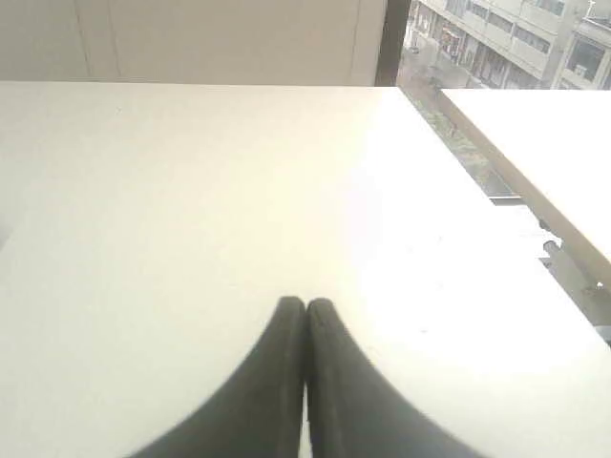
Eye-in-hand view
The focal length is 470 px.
(1) Please identify which of the spot at pixel column 20, row 32 and the spot at pixel column 248, row 364 is nearest the camera.
Solution: the spot at pixel column 248, row 364
(2) Let me know the depth of the spot at pixel column 347, row 91.
Solution: about 709 millimetres
(3) What's the depth to the spot at pixel column 582, row 211?
Solution: about 482 millimetres
(4) So how far away from us is the spot at pixel column 602, row 95 in this picture?
Solution: about 776 millimetres
